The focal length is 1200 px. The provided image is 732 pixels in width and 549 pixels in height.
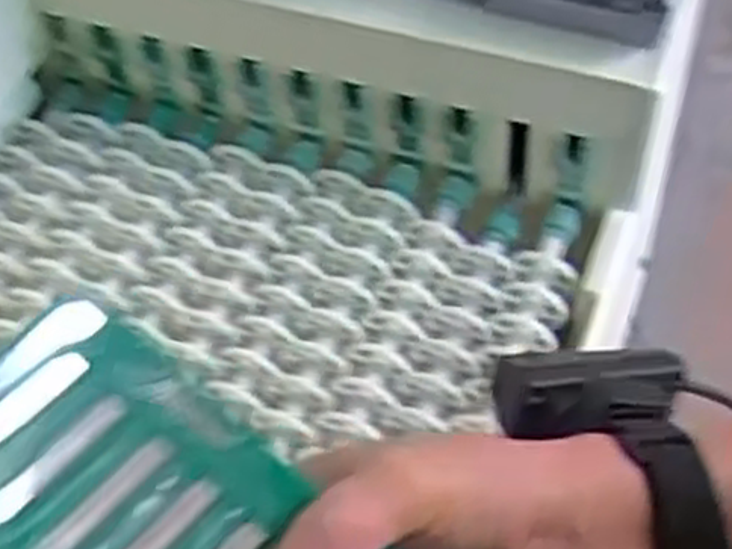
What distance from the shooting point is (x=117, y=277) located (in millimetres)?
719

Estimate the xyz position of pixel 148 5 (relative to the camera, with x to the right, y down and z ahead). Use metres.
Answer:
(-0.134, -0.166, 0.751)

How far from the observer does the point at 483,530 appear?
0.366 meters

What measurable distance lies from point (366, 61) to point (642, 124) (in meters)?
0.163

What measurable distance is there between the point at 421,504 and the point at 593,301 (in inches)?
14.22

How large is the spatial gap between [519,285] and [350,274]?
0.100 metres

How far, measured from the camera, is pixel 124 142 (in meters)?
0.784

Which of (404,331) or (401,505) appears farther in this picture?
(404,331)

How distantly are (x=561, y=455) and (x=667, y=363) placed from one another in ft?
0.252

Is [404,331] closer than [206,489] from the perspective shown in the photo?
No

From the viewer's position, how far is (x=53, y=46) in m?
0.806

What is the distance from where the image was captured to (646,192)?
0.724 meters

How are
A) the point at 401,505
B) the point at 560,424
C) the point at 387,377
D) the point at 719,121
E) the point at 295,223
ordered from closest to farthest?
the point at 401,505 → the point at 560,424 → the point at 387,377 → the point at 295,223 → the point at 719,121

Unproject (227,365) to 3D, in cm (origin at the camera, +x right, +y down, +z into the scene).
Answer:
(-7.9, 5.2, 68.2)

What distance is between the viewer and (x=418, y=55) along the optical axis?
2.284 ft

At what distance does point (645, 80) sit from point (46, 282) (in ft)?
1.207

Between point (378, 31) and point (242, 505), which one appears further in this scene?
point (378, 31)

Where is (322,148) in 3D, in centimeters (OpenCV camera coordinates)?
(-2.7, -7.9, 76.9)

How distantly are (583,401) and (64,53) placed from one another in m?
0.515

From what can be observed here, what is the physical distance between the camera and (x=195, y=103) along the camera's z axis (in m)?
0.801

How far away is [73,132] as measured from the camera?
2.614ft

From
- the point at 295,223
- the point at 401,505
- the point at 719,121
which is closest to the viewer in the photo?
the point at 401,505

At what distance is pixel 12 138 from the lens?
789mm
